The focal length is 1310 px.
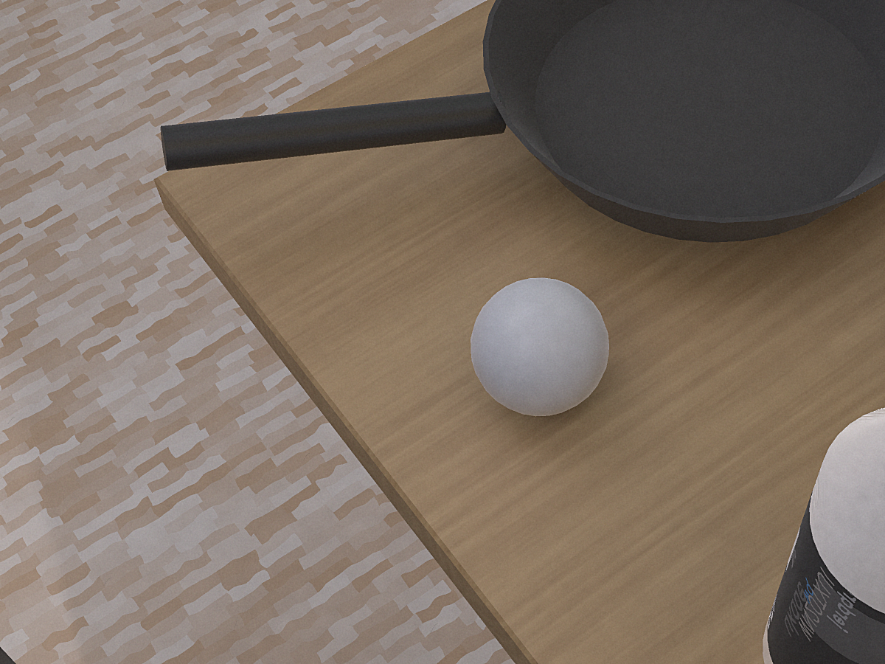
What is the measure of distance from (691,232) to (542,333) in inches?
4.79

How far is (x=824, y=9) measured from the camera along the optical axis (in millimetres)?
740

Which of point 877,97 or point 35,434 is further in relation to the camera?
point 35,434

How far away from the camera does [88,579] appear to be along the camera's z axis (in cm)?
140.6

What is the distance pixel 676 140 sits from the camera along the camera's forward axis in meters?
0.697

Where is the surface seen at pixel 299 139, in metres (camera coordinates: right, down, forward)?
(-0.070, -0.095, 0.642)

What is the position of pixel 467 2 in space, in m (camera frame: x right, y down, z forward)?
(0.035, -0.473, 1.881)

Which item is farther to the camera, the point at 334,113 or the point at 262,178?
the point at 262,178

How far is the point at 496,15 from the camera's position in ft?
2.311

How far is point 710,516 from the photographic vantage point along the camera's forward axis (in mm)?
577

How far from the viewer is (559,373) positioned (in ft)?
1.860

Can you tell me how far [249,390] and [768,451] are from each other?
1.008 metres

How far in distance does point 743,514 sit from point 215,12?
4.953 ft

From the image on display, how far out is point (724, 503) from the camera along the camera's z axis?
0.579m

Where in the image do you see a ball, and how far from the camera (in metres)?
(539,347), 0.564 metres

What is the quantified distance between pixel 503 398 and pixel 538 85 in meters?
0.222

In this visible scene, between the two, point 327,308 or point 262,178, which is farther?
point 262,178

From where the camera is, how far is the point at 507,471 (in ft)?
1.956
